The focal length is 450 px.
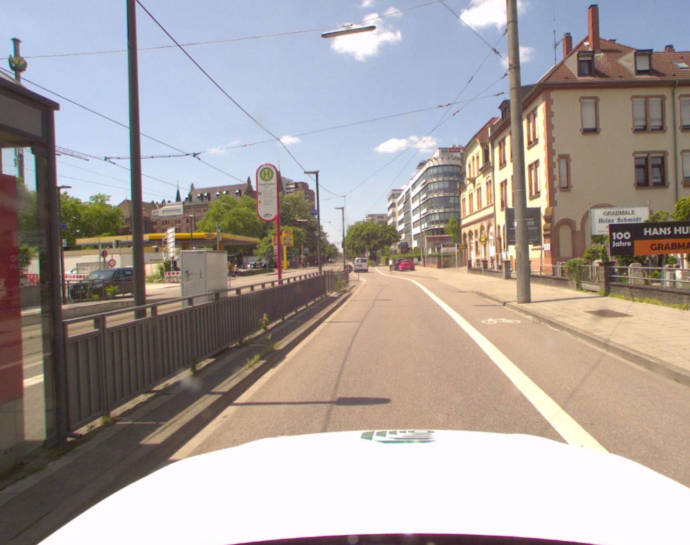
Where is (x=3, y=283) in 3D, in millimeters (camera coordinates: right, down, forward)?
(-2226, 70, 3275)

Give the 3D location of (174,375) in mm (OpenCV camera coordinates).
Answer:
(-1895, 1147, 5447)

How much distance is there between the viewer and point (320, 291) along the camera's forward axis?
51.4 feet

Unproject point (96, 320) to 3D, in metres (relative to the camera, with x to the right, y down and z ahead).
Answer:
(-2.12, 0.41, 4.22)

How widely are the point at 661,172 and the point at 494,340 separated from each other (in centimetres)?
2548

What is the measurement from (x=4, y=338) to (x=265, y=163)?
8.49 metres

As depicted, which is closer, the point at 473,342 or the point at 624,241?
the point at 473,342

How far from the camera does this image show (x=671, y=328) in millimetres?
7484

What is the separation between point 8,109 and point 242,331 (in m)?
4.98

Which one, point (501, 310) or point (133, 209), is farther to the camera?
point (501, 310)

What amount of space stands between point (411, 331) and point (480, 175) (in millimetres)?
37073

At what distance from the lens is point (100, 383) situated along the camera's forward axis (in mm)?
4181

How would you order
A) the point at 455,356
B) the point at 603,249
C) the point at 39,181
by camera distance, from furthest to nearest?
the point at 603,249, the point at 455,356, the point at 39,181

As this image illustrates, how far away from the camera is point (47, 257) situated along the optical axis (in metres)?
3.63

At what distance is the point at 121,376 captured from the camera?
4.48m

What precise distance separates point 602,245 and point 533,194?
1460 centimetres

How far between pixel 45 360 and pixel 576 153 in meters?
28.1

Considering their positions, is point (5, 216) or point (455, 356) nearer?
point (5, 216)

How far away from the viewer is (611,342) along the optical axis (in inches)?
273

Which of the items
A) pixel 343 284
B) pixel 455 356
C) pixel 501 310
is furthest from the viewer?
pixel 343 284

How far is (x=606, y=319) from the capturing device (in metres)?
8.95

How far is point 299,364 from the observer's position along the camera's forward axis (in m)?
6.79

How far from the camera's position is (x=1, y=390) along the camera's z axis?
3258 mm
